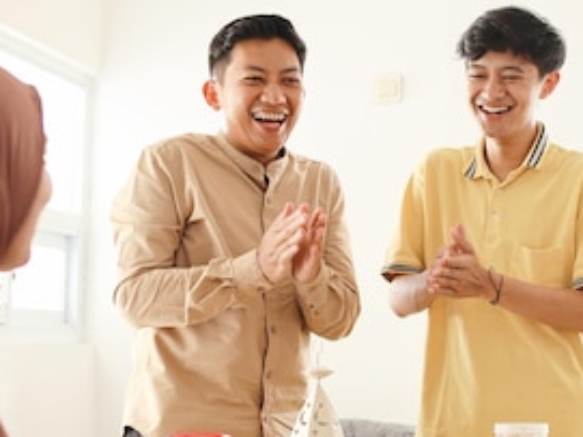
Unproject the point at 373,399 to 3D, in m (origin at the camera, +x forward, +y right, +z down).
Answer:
(4.54, 0.32, 0.71)

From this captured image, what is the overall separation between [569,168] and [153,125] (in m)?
2.56

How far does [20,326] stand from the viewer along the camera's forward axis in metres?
4.48

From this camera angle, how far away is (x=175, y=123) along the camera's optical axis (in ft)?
16.0

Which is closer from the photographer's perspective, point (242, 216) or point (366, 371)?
point (242, 216)

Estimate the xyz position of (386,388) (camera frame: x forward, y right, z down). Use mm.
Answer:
(4539, 372, 670)

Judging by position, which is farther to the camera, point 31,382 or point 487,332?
point 31,382

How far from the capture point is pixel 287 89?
2.72 m

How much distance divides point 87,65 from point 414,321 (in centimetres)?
170

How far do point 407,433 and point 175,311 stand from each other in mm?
2029

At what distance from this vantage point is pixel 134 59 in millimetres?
4945

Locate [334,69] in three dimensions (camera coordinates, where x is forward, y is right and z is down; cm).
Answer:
(469, 18, -60)

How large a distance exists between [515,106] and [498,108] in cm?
4

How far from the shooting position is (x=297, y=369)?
8.28 feet

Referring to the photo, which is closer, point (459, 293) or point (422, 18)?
point (459, 293)

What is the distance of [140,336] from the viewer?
258 cm

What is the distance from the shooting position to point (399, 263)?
2.67 m

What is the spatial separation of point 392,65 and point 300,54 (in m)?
1.91

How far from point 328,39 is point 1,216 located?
3254 mm

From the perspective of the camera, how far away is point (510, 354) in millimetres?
2491

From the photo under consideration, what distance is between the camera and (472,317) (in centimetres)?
254
